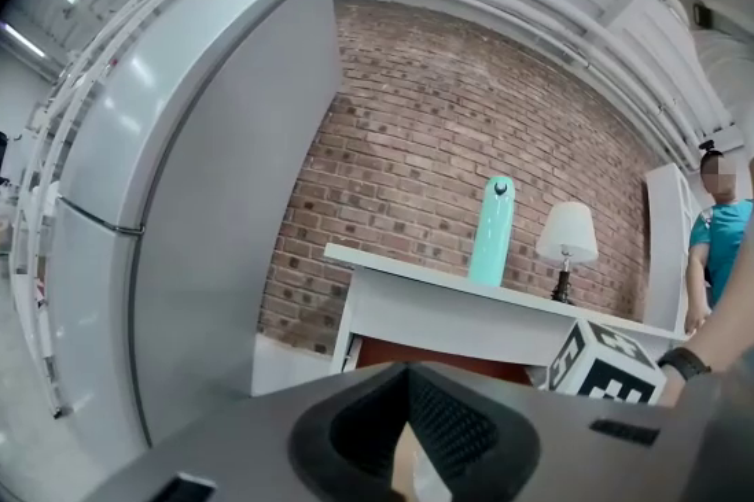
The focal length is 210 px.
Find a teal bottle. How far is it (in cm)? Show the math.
Location: (492, 232)
Endpoints: (477, 227), (510, 233)
Apparent span = sqrt((510 - 477)**2 + (233 - 227)**2) = 34 px
True span ~ 6.3 cm
Depth = focal length * true span / apparent span = 210 * 6.3 / 34 = 38.9 cm
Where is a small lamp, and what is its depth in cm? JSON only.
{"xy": [567, 237], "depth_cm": 53.1}
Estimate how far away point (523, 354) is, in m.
0.245
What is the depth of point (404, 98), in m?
0.804
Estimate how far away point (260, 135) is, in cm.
40.7
